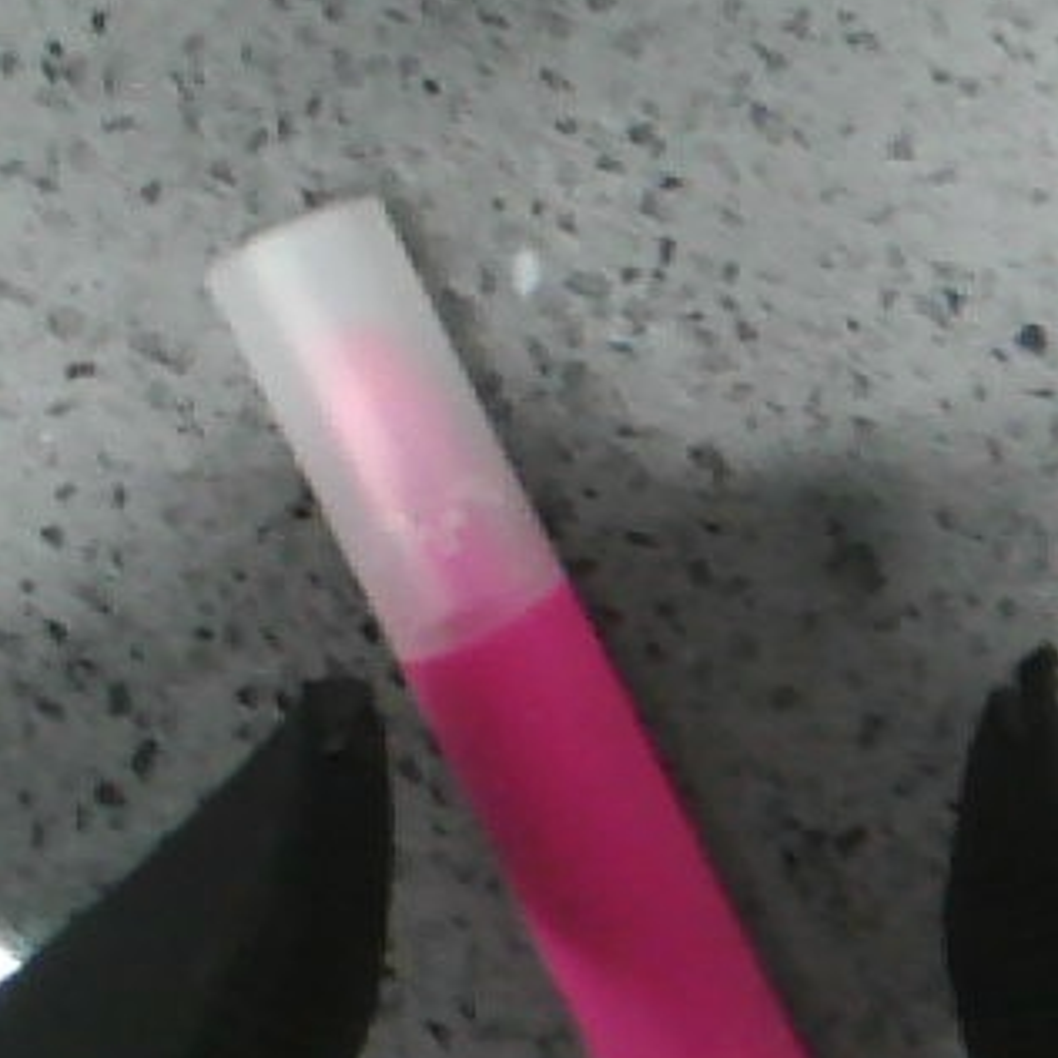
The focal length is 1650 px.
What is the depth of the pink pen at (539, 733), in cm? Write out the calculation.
True span ~ 1.5 cm
Edge pixels: (460, 773), (625, 691)
Apparent span = sqrt((625 - 460)**2 + (773 - 691)**2) = 184 px
Distance from the camera = focal length * true span / apparent span = 1650 * 1.5 / 184 = 13.5 cm
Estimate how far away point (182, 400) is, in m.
0.142
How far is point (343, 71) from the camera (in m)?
0.145
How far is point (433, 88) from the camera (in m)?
0.146
